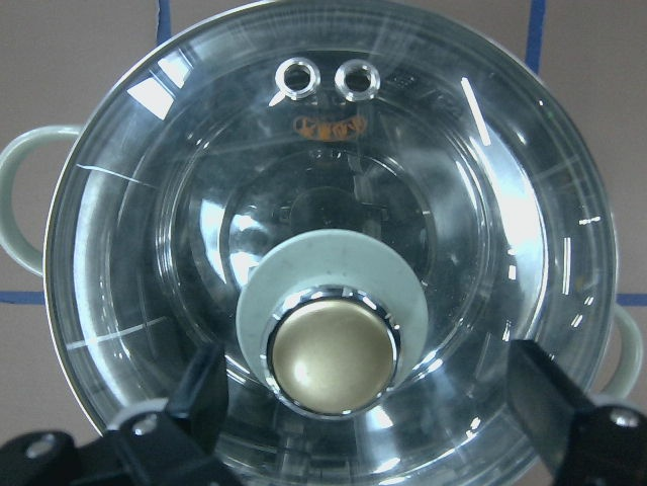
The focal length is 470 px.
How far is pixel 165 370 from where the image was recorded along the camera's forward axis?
24.3 centimetres

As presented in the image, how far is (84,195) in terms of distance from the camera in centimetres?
19.4

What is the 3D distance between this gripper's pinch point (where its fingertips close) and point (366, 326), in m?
0.02

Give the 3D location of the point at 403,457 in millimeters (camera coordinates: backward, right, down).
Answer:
(-241, 37, 110)

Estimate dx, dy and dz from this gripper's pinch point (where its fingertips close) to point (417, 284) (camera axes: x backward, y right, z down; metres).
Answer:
(-0.010, 0.019, -0.023)

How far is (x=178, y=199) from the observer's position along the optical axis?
249mm

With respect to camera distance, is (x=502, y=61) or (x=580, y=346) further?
(x=580, y=346)

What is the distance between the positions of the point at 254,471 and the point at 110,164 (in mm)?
160

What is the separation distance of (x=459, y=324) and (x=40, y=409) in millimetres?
323

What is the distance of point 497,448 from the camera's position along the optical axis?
8.75 inches

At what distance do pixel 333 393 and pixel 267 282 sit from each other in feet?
0.14

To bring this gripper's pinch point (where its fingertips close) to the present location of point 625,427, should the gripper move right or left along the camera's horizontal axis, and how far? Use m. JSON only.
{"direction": "right", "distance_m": 0.048}

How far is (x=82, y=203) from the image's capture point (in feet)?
0.64

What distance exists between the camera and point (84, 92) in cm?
31.2

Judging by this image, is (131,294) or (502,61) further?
(131,294)

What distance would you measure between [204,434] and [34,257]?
0.14 meters

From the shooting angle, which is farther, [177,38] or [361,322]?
[177,38]

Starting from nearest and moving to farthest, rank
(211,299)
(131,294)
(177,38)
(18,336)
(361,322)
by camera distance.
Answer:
1. (361,322)
2. (177,38)
3. (131,294)
4. (211,299)
5. (18,336)

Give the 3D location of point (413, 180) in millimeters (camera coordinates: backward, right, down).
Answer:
(-279, 48, -36)

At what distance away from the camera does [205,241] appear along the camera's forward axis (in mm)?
282

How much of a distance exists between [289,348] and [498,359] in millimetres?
144

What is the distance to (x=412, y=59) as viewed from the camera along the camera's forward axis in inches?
7.67

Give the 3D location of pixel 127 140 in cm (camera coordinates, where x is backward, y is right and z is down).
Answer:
(-19.4, -8.4, -4.1)

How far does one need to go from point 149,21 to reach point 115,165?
0.506 ft

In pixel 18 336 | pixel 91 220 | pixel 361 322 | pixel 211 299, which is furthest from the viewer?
pixel 18 336

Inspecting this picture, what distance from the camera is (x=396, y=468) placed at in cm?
23.7

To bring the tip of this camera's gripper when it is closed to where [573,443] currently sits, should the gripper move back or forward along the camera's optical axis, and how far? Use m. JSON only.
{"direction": "back", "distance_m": 0.053}
